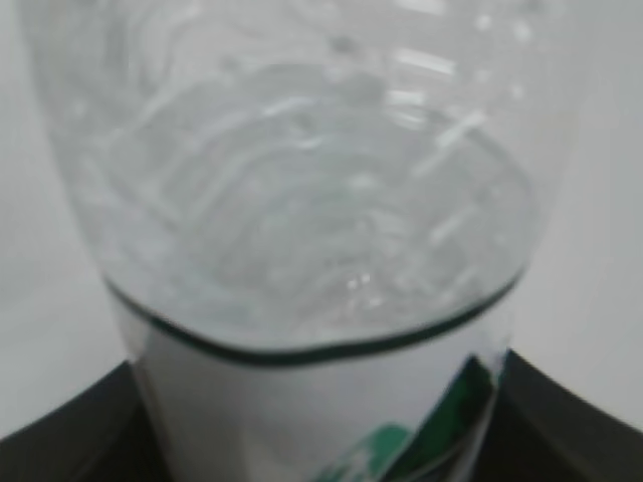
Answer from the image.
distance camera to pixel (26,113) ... 32.0 cm
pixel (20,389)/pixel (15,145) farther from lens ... pixel (15,145)
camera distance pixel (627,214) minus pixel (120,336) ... 6.2 cm
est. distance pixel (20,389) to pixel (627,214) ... 37.8 cm
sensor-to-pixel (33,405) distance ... 23.4 cm
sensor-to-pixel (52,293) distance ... 26.9 cm
